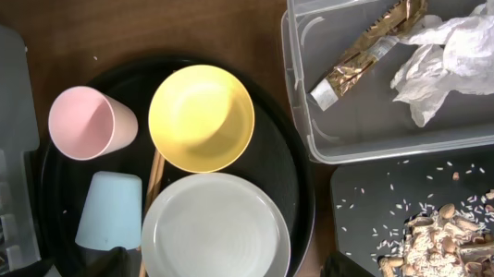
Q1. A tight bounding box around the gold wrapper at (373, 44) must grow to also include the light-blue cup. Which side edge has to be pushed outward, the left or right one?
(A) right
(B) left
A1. B

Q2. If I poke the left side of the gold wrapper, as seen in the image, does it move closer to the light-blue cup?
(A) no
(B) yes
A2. A

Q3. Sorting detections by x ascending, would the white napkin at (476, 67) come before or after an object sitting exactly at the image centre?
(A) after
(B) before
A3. A

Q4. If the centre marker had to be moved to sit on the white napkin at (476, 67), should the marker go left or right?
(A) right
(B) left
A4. A

